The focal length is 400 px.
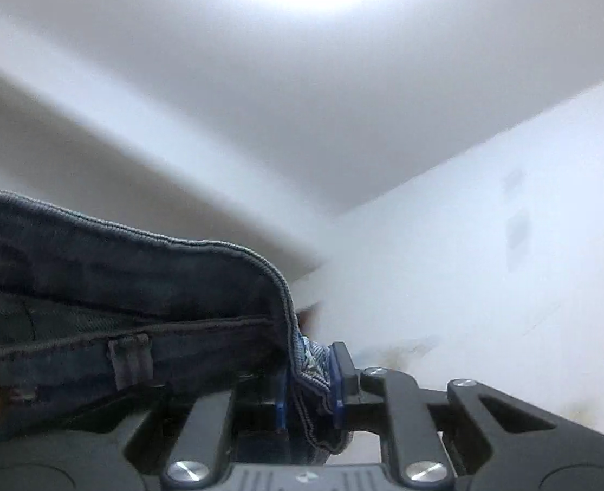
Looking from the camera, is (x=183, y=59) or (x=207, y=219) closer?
(x=183, y=59)

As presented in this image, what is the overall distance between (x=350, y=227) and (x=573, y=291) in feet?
4.541

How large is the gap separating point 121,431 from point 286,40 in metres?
1.760

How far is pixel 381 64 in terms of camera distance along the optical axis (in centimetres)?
155.1

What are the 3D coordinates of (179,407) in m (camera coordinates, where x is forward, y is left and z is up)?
(0.082, 0.027, -0.036)

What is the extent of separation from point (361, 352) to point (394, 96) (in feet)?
3.734

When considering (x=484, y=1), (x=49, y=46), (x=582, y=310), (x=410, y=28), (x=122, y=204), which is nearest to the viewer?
(x=582, y=310)

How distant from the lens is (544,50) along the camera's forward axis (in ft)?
3.993

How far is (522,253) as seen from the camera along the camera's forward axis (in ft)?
4.168

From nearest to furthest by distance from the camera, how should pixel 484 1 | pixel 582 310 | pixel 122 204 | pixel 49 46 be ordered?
pixel 582 310, pixel 484 1, pixel 49 46, pixel 122 204

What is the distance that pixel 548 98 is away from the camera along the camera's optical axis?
4.493ft

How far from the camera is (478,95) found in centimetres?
150.6

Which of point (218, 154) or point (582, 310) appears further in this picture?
point (218, 154)

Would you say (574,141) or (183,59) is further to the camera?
(183,59)

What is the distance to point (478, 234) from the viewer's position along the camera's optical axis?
1.485 meters

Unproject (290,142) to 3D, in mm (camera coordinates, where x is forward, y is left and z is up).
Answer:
(2062, 62, 534)

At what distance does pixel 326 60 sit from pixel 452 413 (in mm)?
1742

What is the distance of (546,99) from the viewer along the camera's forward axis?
54.20 inches

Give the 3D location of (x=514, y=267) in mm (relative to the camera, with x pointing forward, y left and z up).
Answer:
(1275, -739, -70)

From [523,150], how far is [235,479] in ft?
5.604

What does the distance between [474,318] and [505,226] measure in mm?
368

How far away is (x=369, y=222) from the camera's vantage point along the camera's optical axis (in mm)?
2156

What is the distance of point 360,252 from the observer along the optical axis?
2.102 meters
